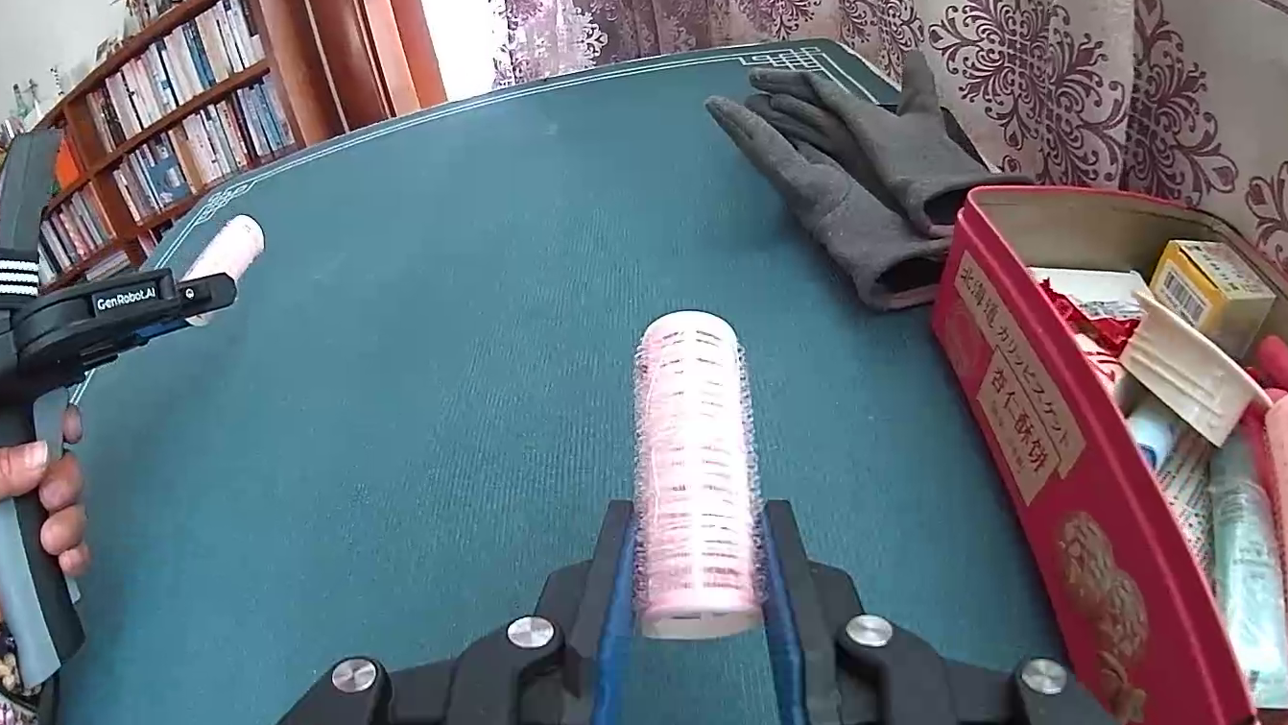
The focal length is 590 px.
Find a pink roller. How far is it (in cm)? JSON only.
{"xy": [699, 500], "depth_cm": 10.7}
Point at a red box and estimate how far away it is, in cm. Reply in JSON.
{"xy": [1136, 613], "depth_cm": 10.0}
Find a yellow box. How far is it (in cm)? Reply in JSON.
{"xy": [1189, 283], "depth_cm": 19.2}
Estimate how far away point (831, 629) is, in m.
0.079
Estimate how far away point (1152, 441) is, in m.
0.135
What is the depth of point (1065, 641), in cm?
13.0
